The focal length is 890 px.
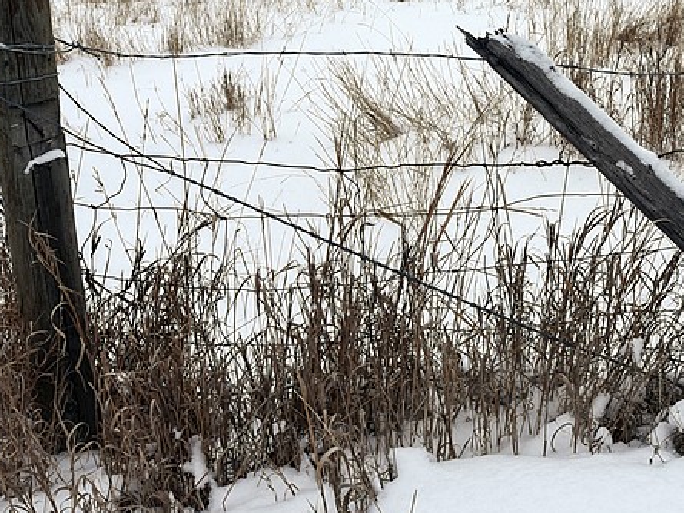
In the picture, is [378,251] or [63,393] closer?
[63,393]

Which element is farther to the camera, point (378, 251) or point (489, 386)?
point (378, 251)

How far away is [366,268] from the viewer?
2.72 m

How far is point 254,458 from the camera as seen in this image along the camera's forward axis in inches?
110

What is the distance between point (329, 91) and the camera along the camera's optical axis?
262 inches

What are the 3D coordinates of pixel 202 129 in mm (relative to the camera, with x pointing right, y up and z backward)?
(-897, 857, -6192)

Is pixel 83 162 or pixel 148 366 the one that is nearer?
pixel 148 366

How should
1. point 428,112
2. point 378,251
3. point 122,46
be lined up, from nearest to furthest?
point 378,251 → point 428,112 → point 122,46

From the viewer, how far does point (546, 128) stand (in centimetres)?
532

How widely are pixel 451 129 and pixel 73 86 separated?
3870 mm

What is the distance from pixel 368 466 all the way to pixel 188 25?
7921 mm

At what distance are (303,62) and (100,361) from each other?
5.48 meters

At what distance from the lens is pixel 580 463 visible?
8.01 feet

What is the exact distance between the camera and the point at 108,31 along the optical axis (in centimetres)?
989

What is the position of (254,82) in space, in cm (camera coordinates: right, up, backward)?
(-65, 135, -705)

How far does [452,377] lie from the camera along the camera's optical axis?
2633mm

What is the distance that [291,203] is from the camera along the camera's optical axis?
5.05m

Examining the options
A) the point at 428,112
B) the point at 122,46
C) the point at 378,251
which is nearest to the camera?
the point at 378,251

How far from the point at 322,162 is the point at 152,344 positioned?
283cm

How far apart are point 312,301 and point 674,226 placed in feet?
3.41

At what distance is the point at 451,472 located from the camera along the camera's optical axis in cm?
252

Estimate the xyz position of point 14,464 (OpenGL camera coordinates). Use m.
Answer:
(-0.85, -0.54, -2.78)

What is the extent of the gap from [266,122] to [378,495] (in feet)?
13.3
